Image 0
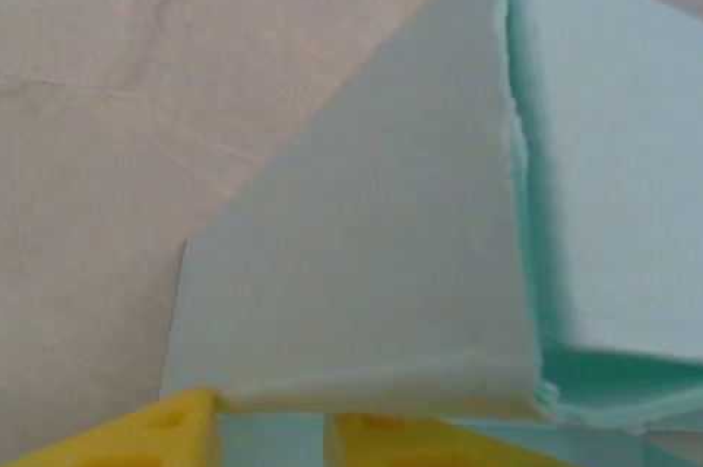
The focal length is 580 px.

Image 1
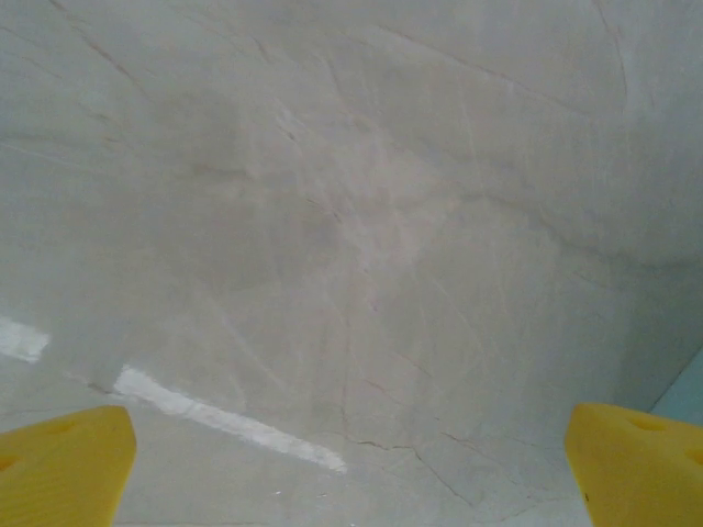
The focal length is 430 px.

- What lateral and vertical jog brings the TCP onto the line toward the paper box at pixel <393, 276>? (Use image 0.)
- Right by 1.3 cm and up by 3.9 cm
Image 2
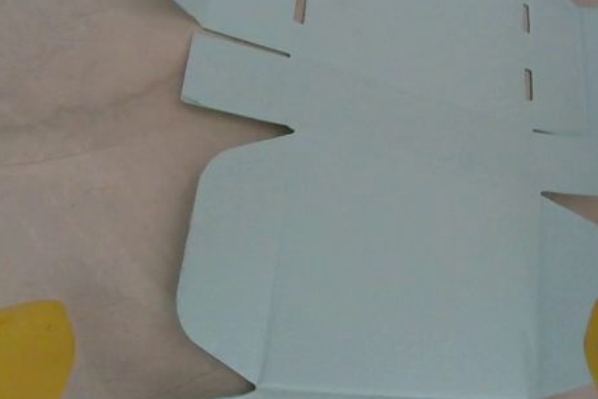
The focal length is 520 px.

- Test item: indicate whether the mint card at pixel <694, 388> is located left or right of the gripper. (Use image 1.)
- Right
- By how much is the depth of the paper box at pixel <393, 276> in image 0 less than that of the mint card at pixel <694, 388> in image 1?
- 18.8 cm
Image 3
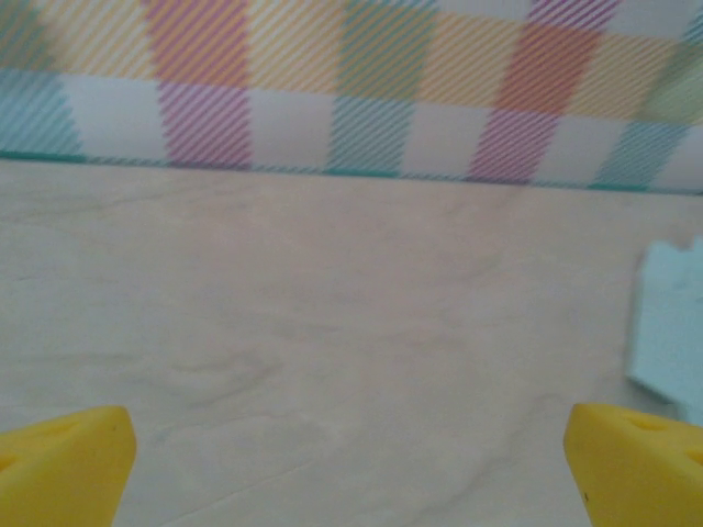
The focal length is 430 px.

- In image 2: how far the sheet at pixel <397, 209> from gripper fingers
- 15.2 cm
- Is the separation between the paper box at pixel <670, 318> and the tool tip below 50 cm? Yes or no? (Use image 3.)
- Yes
